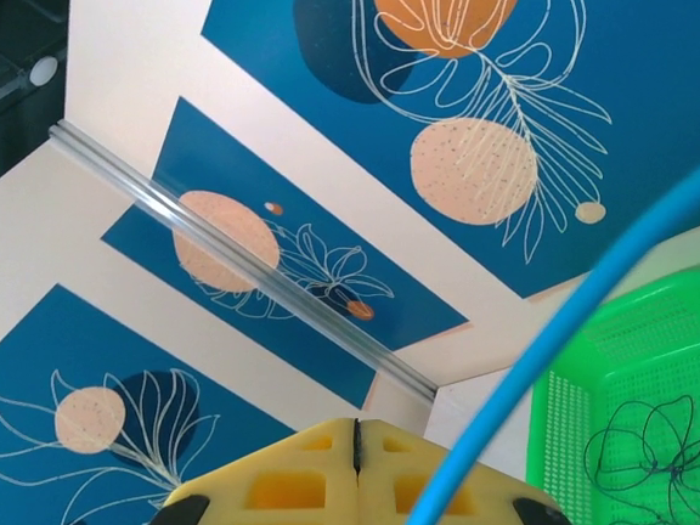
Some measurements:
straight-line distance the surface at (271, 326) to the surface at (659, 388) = 67.2cm
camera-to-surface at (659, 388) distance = 60.5cm
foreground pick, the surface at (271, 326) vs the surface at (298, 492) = the surface at (298, 492)
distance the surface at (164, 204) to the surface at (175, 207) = 2.1cm
